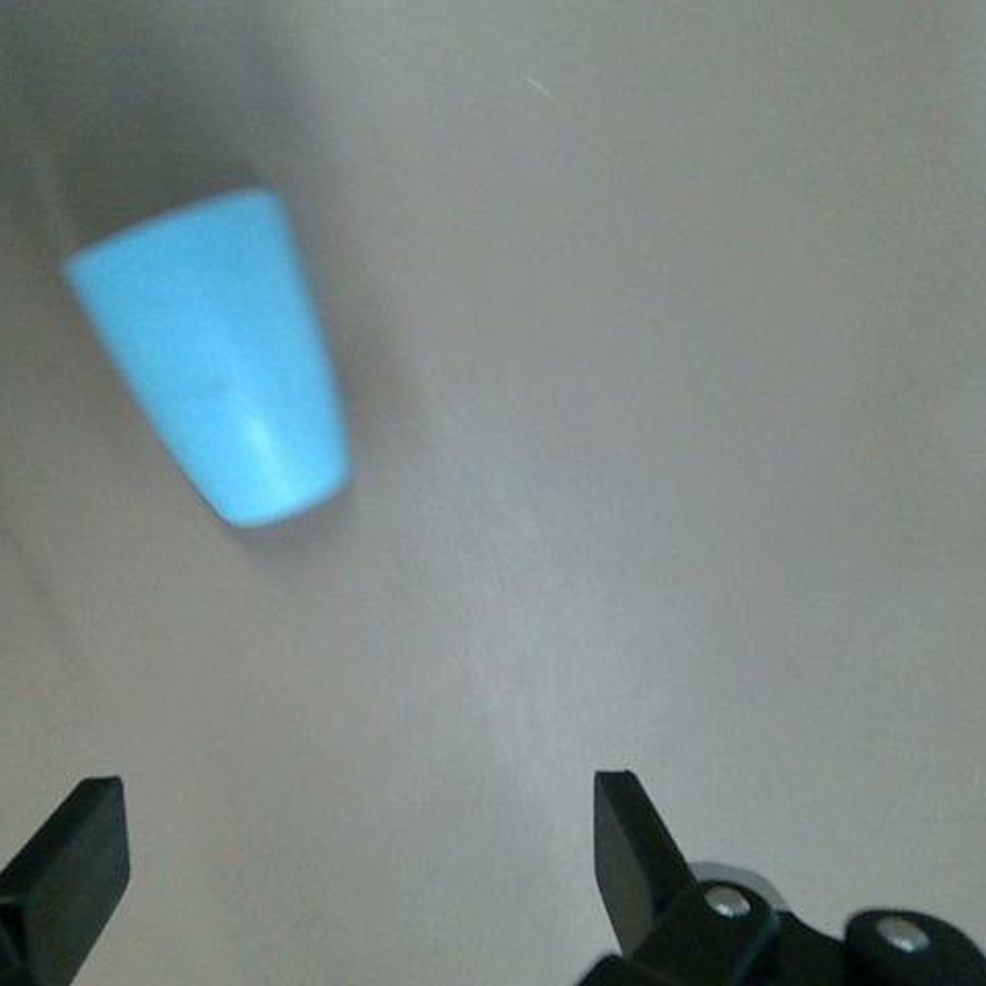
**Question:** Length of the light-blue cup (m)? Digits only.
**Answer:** 0.113

